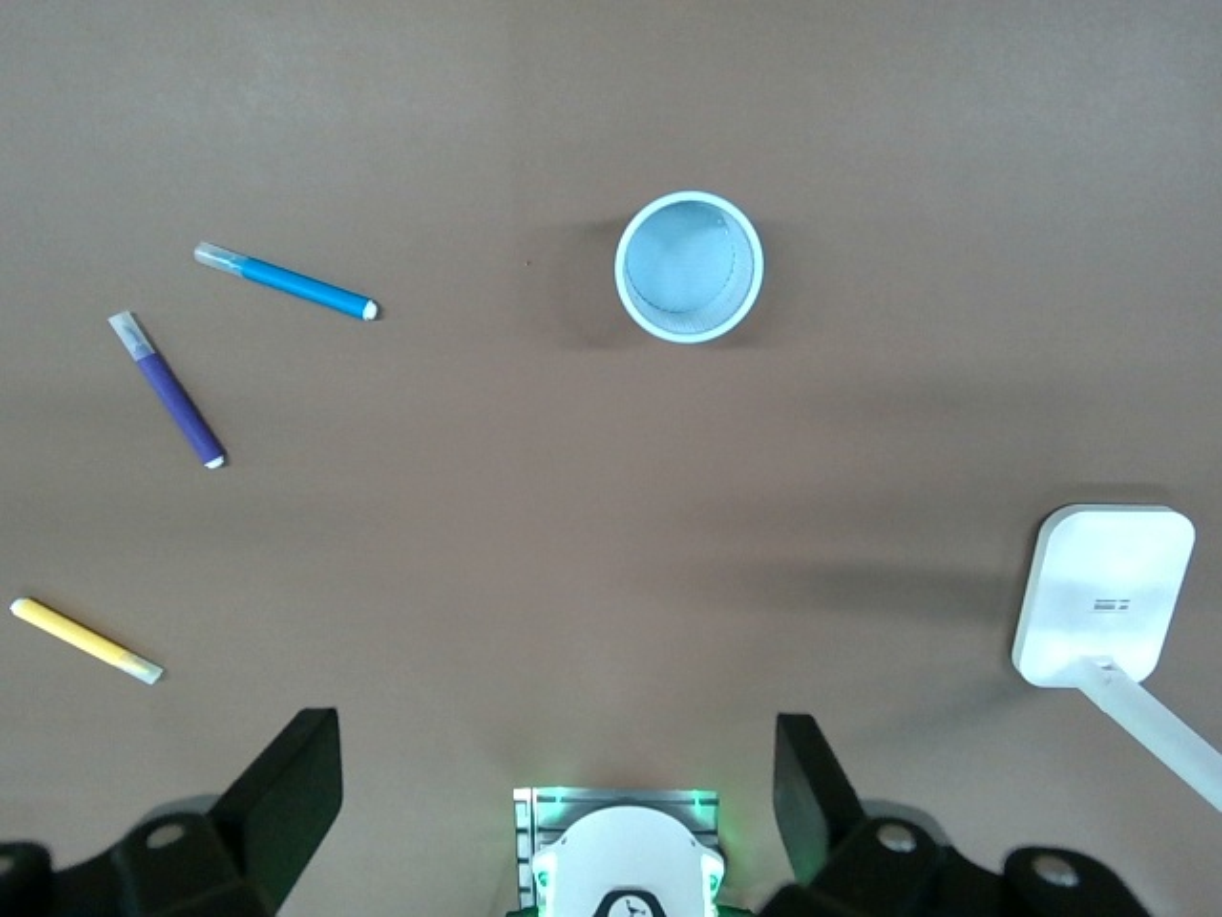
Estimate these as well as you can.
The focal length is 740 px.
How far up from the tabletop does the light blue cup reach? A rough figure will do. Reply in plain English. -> In this pose, the height of the light blue cup is 8 centimeters.
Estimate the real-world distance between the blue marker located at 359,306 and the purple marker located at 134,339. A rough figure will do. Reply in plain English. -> Measured in 3D, the distance from the blue marker located at 359,306 to the purple marker located at 134,339 is 18 centimeters.
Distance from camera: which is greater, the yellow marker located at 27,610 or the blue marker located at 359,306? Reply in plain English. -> Of the yellow marker located at 27,610 and the blue marker located at 359,306, the camera is farther from the yellow marker.
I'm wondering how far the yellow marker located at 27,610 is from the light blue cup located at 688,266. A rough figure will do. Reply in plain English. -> The actual distance between the light blue cup located at 688,266 and the yellow marker located at 27,610 is close to 63 centimeters.
